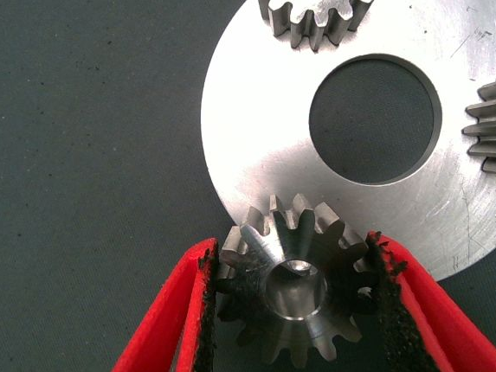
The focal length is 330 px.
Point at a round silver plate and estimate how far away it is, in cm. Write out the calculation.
Position in the image: (468, 35)
Edges: (202, 118), (473, 118)
Size in pixels = 473 - 202 = 271 px
Actual size ≈ 10.4 cm
Distance from the camera = focal length · actual size / size in pixels = 330 · 10.4 / 271 = 12.7 cm
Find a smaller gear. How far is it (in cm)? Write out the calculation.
Position in the image: (289, 304)
Edges: (220, 271), (366, 288)
Size in pixels = √((366 - 220)² + (288 - 271)²) = 147 px
Actual size ≈ 3.8 cm
Distance from the camera = focal length · actual size / size in pixels = 330 · 3.8 / 147 = 8.5 cm
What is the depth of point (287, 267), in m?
0.096
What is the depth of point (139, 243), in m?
0.144
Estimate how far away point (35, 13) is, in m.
0.142
